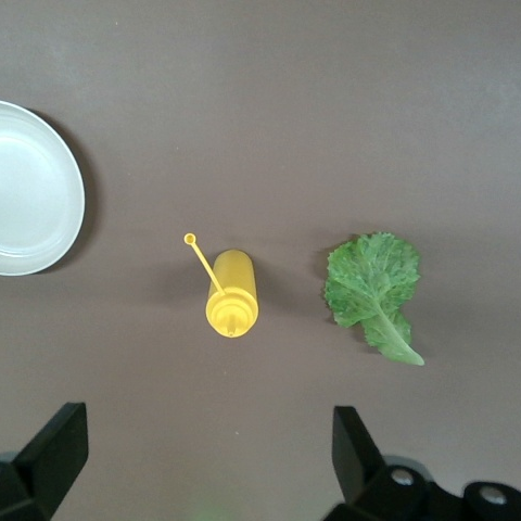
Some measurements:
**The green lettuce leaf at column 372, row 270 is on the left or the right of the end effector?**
right

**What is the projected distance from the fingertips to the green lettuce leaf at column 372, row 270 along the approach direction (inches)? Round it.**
approximately 13 in

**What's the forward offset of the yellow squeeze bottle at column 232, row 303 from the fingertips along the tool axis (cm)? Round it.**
approximately 21 cm

